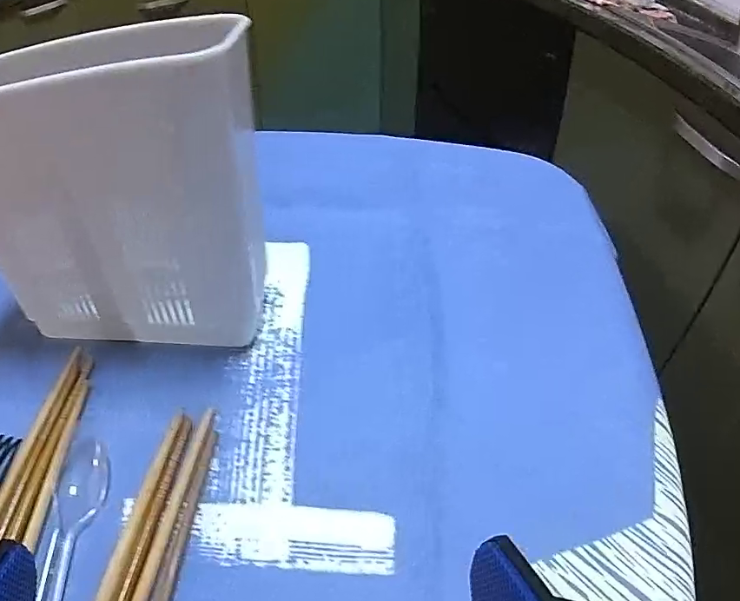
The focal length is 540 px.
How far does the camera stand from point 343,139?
1.455ft

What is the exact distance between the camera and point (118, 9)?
4.029 ft

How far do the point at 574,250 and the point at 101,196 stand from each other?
0.297 meters

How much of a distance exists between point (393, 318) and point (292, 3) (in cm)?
143.1

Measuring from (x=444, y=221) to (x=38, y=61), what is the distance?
0.266 meters

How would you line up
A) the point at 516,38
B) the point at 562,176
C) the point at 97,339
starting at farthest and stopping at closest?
the point at 516,38 → the point at 562,176 → the point at 97,339

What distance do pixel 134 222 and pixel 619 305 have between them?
0.934 ft

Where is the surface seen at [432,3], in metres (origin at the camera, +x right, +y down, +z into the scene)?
(0.191, -0.729, 1.166)

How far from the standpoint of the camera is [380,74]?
1.649 metres

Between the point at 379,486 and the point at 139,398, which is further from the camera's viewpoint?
the point at 139,398

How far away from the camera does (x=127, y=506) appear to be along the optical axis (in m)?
0.201

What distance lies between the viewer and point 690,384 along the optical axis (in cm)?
66.1

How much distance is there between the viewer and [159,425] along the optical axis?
23.3 centimetres

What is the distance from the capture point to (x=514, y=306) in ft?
1.015

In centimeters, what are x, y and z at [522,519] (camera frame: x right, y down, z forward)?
(7.0, 9.1, 21.4)

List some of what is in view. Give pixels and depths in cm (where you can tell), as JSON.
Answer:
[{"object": "clear plastic spoon", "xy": [69, 523]}, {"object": "white utensil holder", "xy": [112, 193], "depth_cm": 19.8}]

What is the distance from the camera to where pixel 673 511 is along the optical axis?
8.66 inches

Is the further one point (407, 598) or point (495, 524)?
point (495, 524)
